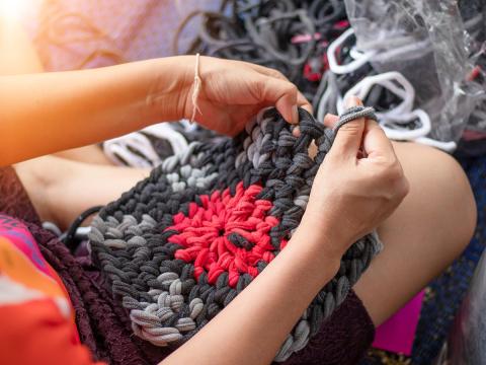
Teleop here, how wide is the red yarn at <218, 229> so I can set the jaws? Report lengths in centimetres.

11.4 centimetres

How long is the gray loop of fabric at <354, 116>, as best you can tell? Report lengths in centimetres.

4.6 centimetres

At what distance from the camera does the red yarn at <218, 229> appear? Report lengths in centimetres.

90.4 centimetres

